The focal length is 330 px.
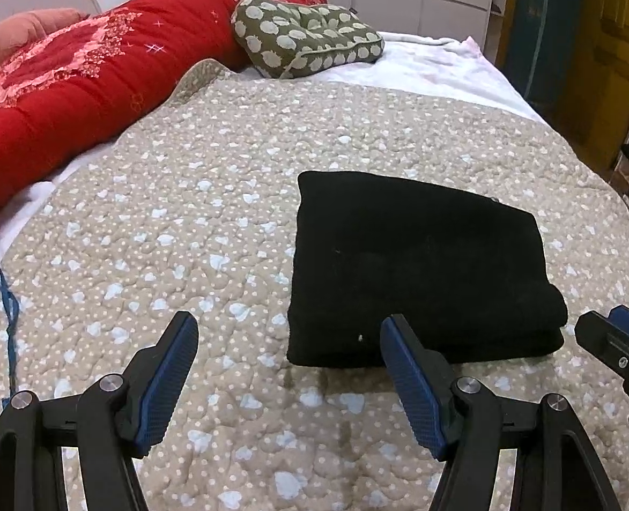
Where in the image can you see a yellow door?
[625,18]

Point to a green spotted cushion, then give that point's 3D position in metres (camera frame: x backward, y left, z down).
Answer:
(303,34), at (-0.574, 0.014, -0.455)

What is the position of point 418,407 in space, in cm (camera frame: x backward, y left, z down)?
(-8.3, -3.0, 4.3)

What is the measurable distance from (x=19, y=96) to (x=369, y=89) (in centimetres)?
61.9

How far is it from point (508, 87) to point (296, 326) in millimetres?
1021

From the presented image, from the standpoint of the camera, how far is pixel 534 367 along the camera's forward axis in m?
0.207

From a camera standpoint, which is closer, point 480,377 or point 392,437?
point 392,437

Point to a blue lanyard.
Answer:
(12, 307)

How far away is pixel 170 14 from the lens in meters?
0.471

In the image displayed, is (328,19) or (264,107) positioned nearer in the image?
(264,107)

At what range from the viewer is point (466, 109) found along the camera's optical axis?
53.1cm

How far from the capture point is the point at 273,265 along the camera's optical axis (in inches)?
10.26

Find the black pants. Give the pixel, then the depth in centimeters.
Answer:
(421, 265), 20.8 centimeters

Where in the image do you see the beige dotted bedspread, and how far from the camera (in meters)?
[185,232], 0.278 meters

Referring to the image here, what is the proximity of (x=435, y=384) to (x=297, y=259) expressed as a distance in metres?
0.136

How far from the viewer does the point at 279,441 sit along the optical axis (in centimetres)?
17.1

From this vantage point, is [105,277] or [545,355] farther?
[105,277]

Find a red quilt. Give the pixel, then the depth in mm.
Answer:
(41,104), 290 mm

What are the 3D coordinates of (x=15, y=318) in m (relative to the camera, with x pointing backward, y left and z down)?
(-0.193, 0.253, 0.059)

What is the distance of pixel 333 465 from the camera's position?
0.163 meters

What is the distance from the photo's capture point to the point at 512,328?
7.16 inches

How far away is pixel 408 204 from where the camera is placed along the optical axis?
235 millimetres

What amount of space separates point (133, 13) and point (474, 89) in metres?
0.782
